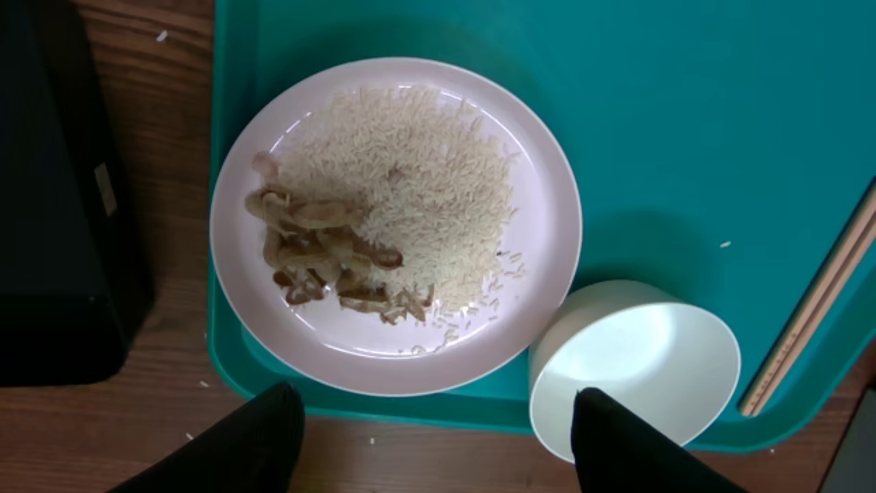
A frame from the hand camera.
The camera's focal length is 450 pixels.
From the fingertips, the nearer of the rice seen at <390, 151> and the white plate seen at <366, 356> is the rice.
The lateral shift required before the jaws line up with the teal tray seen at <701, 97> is 14cm right.
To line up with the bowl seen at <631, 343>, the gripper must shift right.
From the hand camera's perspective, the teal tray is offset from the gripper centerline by 4cm up.
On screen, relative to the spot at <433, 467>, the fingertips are higher.
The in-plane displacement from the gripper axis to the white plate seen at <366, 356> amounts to 4cm left and 10cm down.
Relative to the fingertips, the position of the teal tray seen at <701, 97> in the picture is higher.
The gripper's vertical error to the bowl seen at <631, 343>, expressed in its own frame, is 11cm down.
